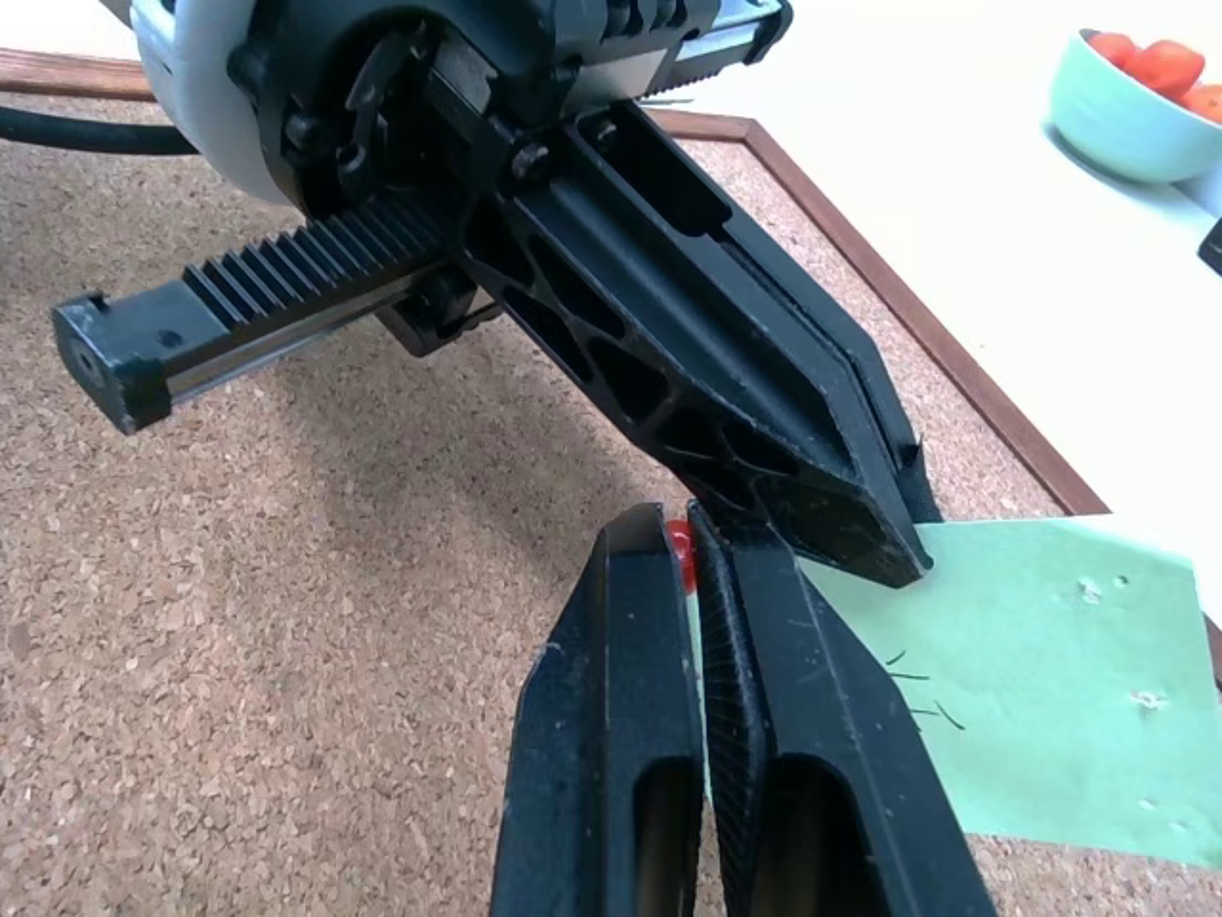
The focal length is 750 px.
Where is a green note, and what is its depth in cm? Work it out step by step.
Position in the image: (1012, 688)
Endpoints: (1011, 522), (1011, 837)
Apparent size = 837 - 522 = 315 px
Real size: about 4.2 cm
Depth = focal length * real size / apparent size = 750 * 4.2 / 315 = 10.0 cm
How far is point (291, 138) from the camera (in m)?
0.10
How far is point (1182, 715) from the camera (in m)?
0.09
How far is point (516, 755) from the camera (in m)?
0.06
